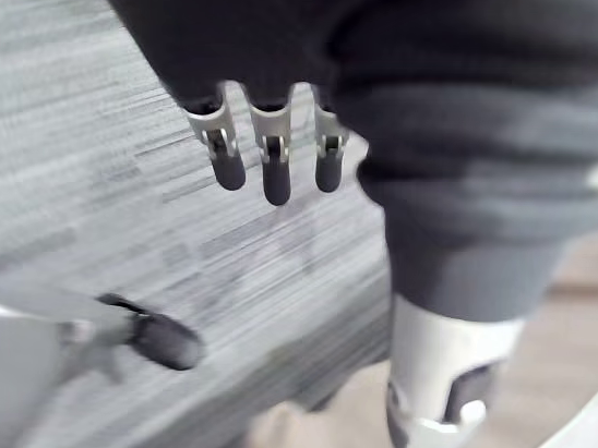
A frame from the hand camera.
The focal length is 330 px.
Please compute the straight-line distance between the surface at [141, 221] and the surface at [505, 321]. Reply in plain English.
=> Close to 643 mm.
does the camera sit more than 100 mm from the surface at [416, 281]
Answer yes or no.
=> no
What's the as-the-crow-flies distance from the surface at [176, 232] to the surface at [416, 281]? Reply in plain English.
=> The distance is about 619 mm.
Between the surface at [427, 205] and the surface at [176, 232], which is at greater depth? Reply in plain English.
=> Probably the surface at [176, 232].
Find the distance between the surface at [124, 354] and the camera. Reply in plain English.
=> About 582 mm from the camera.
